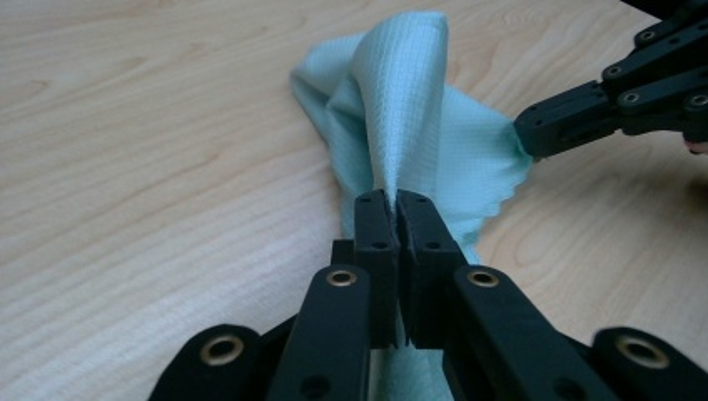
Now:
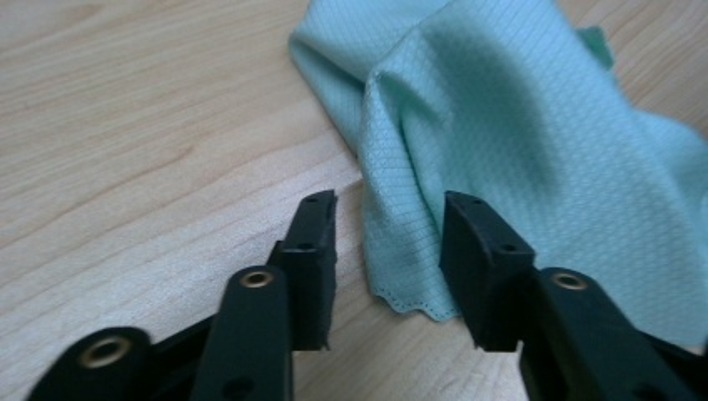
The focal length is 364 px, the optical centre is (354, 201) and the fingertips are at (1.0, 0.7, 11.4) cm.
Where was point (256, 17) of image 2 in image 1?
[263, 62]
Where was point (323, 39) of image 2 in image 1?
[314, 75]
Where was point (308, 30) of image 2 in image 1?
[304, 69]
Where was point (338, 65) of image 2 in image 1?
[325, 94]
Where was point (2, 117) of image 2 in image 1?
[80, 136]
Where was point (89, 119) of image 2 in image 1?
[142, 136]
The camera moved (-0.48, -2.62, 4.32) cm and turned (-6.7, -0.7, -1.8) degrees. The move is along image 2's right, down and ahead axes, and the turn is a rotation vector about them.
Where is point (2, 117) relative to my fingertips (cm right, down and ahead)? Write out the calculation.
Match in image 1: (80, 136)
Lens distortion: small
With the camera's turn undone = (80, 136) rotated by (6.7, 0.7, 1.8) degrees = (82, 83)
Shift in x = 82 - 2 = 80 px
Pixels from centre = 82 - 354 = -272 px
Depth = (focal length · move right - pixels from centre · move ahead) / shift = (364 · (-0.48) - (-272) · 4.32) / 80 = (-174.72 - (-1175.04)) / 80 = 1000.32 / 80 = 12.5 cm
Right of the camera = (x - centre x) · depth / focal length = (2 - 354) · 12.5 / 364 = -12.1 cm
Down from the camera = (y - centre y) · depth / focal length = (117 - 201) · 12.5 / 364 = -2.9 cm
Offset = (right, down, depth) - fingertips = (-12.1, -2.9, 12.5) - (1.0, 0.7, 11.4) = (-13.1, -3.6, 1.1) cm
If I closed now, would that point be between the fingertips? no
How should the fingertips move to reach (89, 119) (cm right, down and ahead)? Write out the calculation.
Match in image 1: (142, 136)
Lens distortion: small
With the camera's turn undone = (142, 136) rotated by (6.7, 0.7, 1.8) degrees = (145, 85)
Shift in x = 145 - 89 = 56 px
Pixels from centre = 145 - 354 = -209 px
Depth = (focal length · move right - pixels from centre · move ahead) / shift = (364 · (-0.48) - (-209) · 4.32) / 56 = (-174.72 - (-902.88)) / 56 = 728.16 / 56 = 13.0 cm
Right of the camera ≈ -9.6 cm
Down from the camera ≈ -3.0 cm
Offset = (right, down, depth) - fingertips = (-9.6, -3.0, 13.0) - (1.0, 0.7, 11.4) = (-10.6, -3.7, 1.6) cm
If I closed now, would that point be between the fingertips? no
